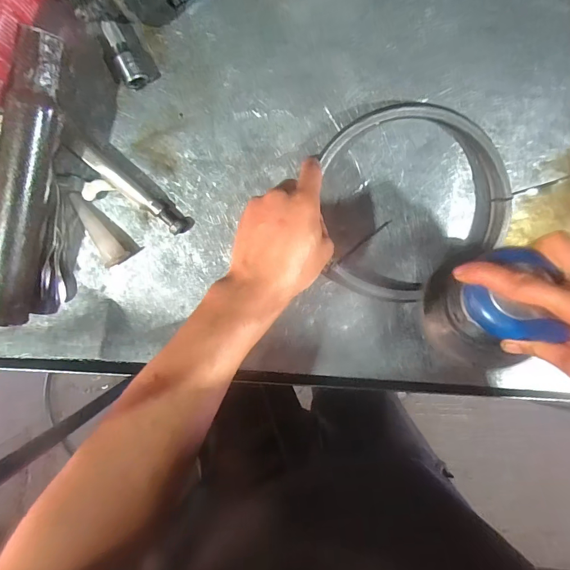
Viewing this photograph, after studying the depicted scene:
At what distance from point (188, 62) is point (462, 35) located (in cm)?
28.0

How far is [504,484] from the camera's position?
1.494 metres

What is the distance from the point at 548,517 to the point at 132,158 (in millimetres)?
1855

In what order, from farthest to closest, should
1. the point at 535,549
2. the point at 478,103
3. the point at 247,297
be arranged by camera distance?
the point at 535,549
the point at 478,103
the point at 247,297

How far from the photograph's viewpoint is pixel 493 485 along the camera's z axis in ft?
4.915

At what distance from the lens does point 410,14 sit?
15.33 inches

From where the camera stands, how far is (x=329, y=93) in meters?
0.403

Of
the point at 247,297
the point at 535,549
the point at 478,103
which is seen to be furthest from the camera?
the point at 535,549

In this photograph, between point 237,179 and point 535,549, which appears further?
point 535,549

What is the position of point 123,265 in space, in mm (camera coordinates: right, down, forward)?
(-176, -22, 429)

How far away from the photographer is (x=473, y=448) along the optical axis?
1505 millimetres

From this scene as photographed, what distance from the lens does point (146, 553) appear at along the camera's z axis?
268 millimetres

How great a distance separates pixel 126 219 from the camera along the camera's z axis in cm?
42.3

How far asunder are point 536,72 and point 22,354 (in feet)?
2.006

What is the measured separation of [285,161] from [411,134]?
13.2cm

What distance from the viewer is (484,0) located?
38.7 centimetres

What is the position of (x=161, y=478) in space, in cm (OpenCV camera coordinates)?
(-8.2, 12.9, 26.3)

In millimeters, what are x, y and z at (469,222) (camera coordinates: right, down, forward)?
(195, -66, 417)

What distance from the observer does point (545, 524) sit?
1474mm

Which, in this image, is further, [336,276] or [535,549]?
[535,549]

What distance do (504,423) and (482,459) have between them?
161mm

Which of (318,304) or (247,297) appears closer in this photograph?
(247,297)

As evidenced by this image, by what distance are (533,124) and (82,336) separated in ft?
1.715
